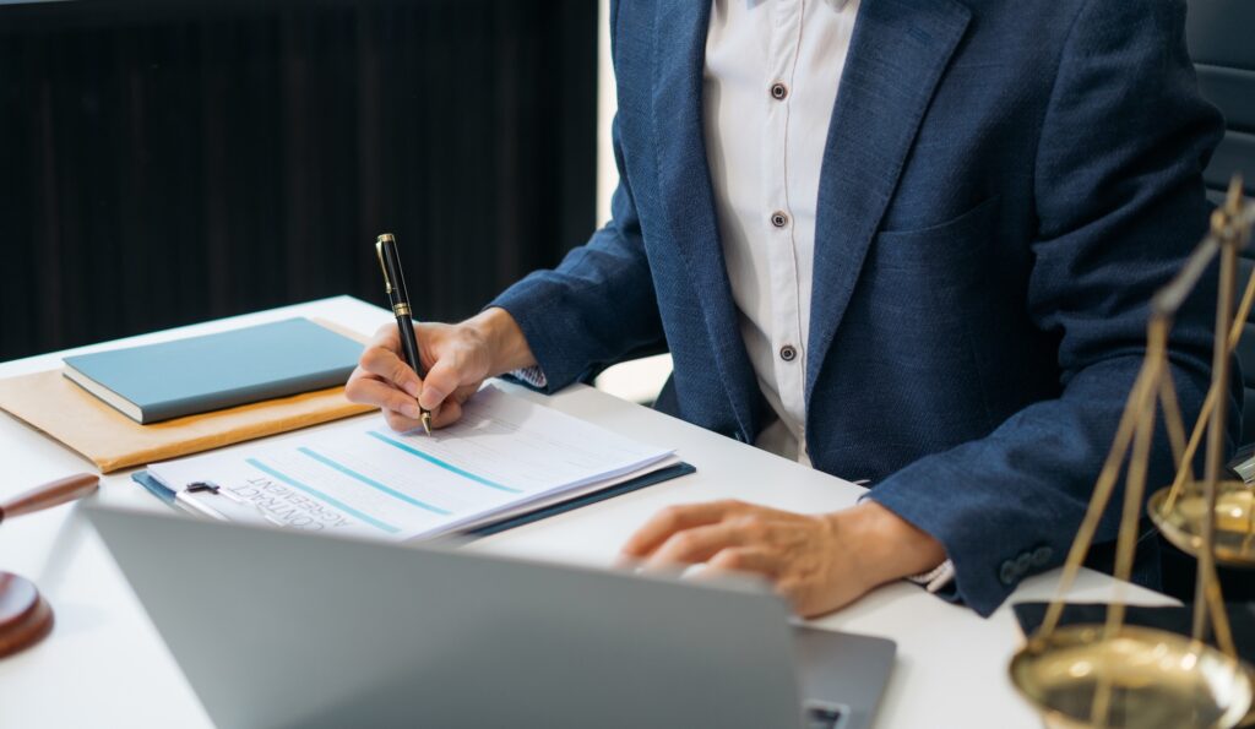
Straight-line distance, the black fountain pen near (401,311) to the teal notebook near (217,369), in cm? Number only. 14.4
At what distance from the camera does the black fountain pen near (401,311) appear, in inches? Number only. 55.3
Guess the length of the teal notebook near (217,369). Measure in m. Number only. 0.194
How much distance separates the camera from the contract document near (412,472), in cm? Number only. 130.1
